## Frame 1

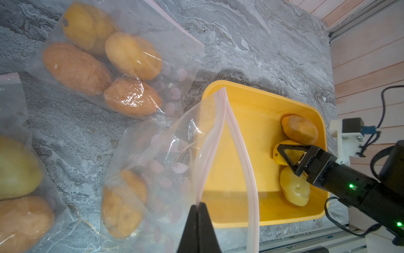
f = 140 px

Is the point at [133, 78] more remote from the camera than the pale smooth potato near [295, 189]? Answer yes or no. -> no
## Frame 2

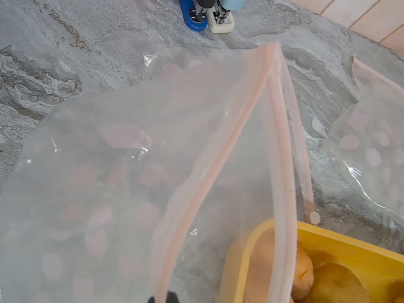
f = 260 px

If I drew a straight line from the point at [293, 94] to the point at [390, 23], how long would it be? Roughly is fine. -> Close to 10in.
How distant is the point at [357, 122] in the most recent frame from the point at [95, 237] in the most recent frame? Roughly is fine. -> They're about 16in apart.
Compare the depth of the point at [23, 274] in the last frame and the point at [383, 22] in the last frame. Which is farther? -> It's the point at [383, 22] in the last frame.
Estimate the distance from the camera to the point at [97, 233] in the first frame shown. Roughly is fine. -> I'd estimate 9in.
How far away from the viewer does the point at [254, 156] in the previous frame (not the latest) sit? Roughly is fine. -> Approximately 14in.
